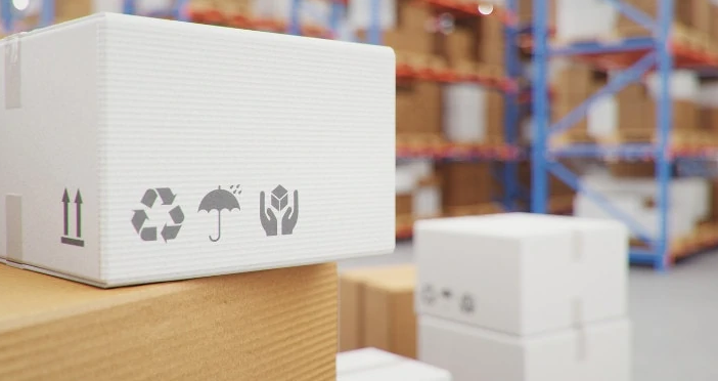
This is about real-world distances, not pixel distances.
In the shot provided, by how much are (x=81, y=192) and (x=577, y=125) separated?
5518 mm

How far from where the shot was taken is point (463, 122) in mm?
7597

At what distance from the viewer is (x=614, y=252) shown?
7.16 feet

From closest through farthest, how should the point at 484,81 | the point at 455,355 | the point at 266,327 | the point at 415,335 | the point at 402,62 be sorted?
the point at 266,327
the point at 455,355
the point at 415,335
the point at 402,62
the point at 484,81

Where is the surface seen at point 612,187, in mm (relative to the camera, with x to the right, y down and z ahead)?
(2088, -21, 6059)

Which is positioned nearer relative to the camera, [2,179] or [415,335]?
[2,179]

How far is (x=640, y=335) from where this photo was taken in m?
3.47

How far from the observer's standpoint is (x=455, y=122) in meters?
7.55

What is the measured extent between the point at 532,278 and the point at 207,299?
110cm

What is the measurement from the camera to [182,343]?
1043 millimetres

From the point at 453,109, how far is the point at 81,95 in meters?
6.71

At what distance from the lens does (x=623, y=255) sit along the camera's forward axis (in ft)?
7.27

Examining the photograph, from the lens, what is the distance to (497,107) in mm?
8069

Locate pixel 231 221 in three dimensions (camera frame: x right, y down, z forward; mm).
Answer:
(-191, 47, 1101)

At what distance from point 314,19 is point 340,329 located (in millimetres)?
6224

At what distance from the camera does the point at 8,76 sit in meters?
1.20

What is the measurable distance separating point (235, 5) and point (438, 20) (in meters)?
2.75

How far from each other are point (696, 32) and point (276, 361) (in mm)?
5844

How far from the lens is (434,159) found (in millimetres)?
8093

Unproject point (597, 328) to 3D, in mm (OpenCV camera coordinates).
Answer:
(694, 400, 2135)

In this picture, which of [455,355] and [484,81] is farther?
[484,81]

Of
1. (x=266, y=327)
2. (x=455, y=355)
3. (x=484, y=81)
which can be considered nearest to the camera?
(x=266, y=327)

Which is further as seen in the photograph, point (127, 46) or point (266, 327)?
point (266, 327)
